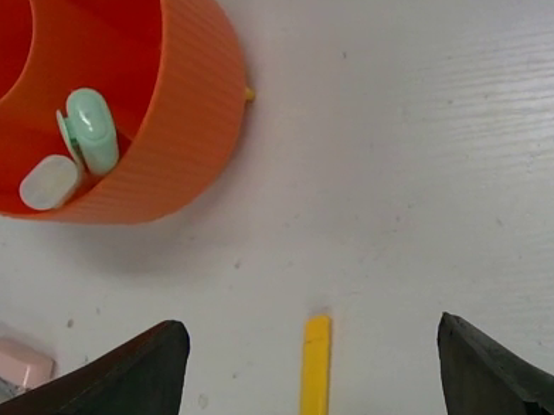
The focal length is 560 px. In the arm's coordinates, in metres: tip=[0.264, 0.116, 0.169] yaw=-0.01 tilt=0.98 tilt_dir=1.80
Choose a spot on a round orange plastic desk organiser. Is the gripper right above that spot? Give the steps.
Round orange plastic desk organiser: at (60, 4)
Where the gripper would land: (421, 312)
Error right in the picture ≈ -0.126 m
Error up in the picture ≈ 0.133 m
Picture right, in the arm's axes = (cos(yaw), sin(yaw)) = (cos(-0.01), sin(-0.01)) = (1.000, -0.010)
Picture up, in the arm's axes = (-sin(yaw), cos(yaw)) = (0.010, 1.000)
Move = error right * picture right + error up * picture up = -0.126 * (1.000, -0.010) + 0.133 * (0.010, 1.000) = (-0.125, 0.134) m
Target = tip + move = (0.264, 0.116) + (-0.125, 0.134) = (0.139, 0.250) m
Distance to move = sqrt((-0.125)^2 + 0.134^2) = 0.183 m
Lined up (within 0.02 m)? 0.183 >= 0.02, so no
